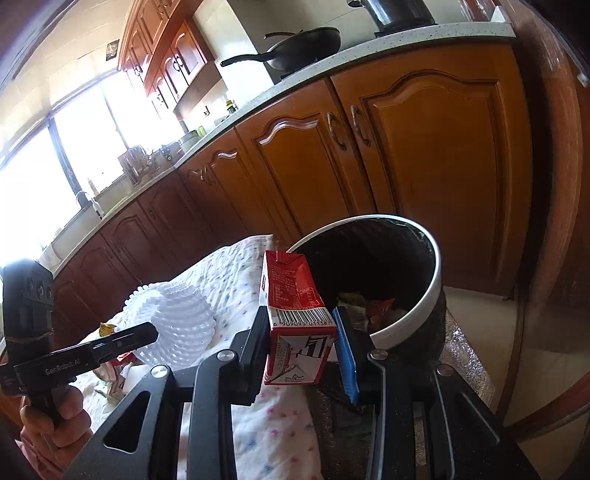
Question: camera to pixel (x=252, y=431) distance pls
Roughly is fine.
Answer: 15 centimetres.

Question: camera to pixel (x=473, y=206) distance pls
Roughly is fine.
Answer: 43 centimetres.

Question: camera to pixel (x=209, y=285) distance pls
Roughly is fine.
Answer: 39 centimetres.

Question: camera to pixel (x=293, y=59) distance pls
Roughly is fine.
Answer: 59 centimetres.

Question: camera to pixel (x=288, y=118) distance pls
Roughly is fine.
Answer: 59 centimetres.

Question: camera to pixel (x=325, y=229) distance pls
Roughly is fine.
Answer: 32 centimetres.

